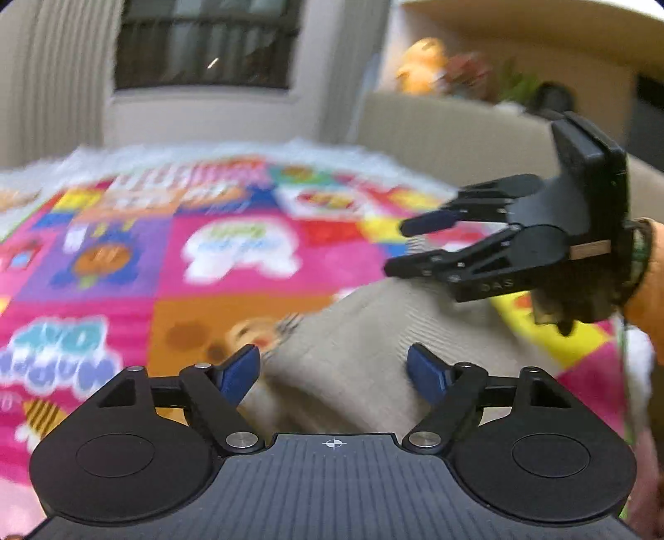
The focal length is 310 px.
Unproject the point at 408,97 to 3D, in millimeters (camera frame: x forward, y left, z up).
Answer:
(1124, -318, 739)

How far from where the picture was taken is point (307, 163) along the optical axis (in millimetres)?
918

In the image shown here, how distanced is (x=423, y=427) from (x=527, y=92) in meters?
1.455

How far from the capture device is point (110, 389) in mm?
70

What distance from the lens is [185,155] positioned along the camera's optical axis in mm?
849

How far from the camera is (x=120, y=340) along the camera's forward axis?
215mm

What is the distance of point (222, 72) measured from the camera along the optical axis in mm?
1716

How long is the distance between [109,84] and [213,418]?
82.56 inches

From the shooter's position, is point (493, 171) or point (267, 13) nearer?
point (493, 171)

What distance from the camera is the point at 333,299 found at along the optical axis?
0.328 m

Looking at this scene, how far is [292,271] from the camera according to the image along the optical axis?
1.184ft

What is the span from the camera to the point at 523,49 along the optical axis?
3.390ft

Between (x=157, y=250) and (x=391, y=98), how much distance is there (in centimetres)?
123.8

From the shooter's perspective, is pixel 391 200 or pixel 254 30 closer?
pixel 391 200

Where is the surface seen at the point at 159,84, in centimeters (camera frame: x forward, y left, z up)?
(151.4, 113.3, 124.1)

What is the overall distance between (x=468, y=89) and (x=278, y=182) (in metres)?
0.985

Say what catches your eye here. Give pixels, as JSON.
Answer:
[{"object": "beige garment", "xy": [353, 357]}]

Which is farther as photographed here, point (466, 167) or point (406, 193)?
point (466, 167)
